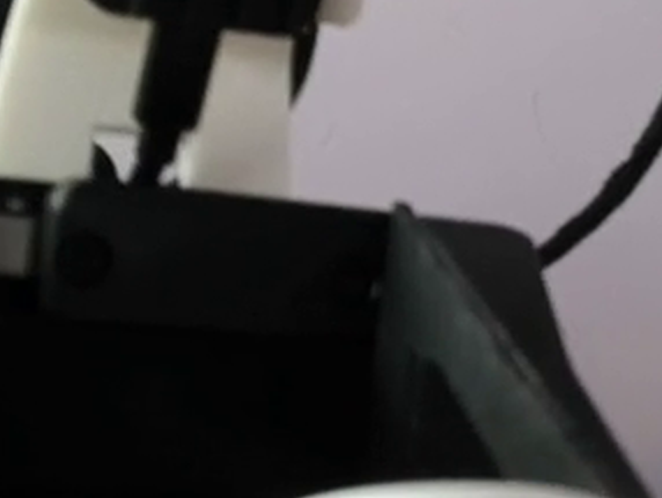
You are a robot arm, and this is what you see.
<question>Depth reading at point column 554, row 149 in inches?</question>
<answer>30.0 inches</answer>
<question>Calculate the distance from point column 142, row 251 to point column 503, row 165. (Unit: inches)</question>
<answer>24.2 inches</answer>
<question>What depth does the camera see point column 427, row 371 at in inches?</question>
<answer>6.2 inches</answer>
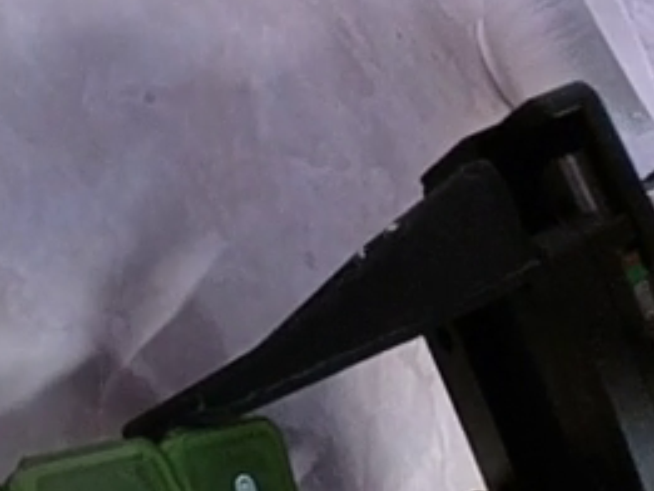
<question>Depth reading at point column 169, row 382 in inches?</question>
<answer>7.1 inches</answer>
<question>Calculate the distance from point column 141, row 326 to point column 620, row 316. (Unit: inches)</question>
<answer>3.7 inches</answer>
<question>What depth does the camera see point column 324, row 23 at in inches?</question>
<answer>11.8 inches</answer>
